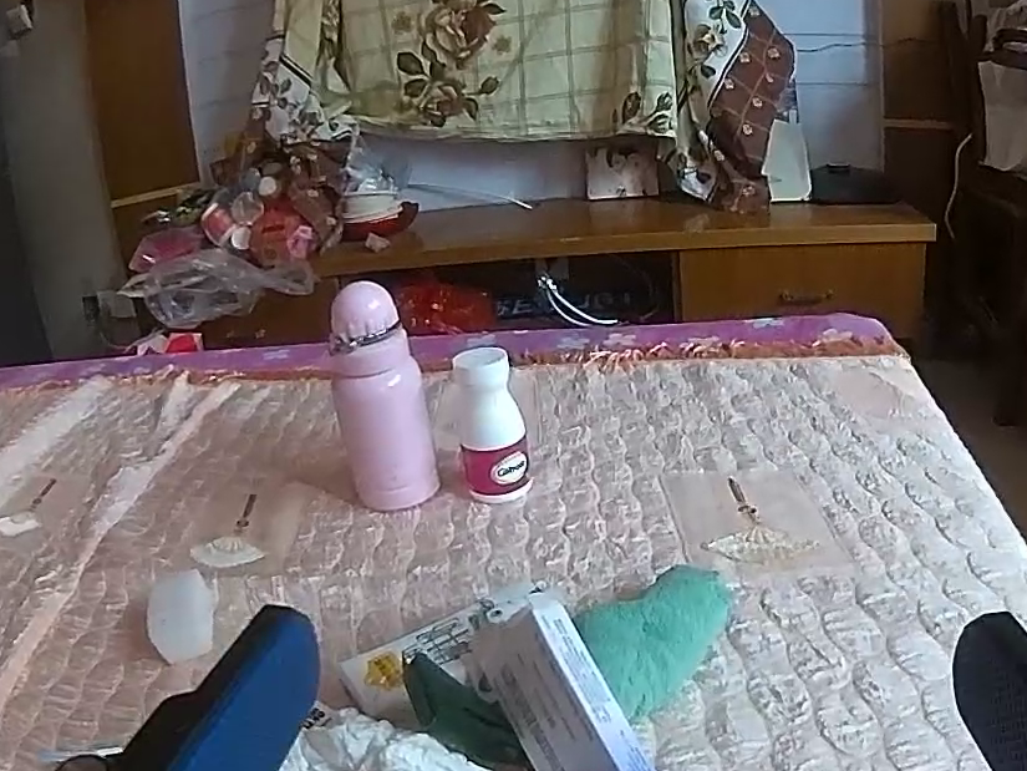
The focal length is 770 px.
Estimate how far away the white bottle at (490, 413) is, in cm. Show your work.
True size ≈ 11.5 cm
Endpoints: (484, 347), (498, 502)
Size in pixels = √((498 - 484)² + (502 - 347)²) = 156 px
Depth = focal length · true size / size in pixels = 770 · 11.5 / 156 = 56.8 cm
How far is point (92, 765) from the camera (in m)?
0.06
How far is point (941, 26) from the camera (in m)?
1.60
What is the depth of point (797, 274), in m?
1.55
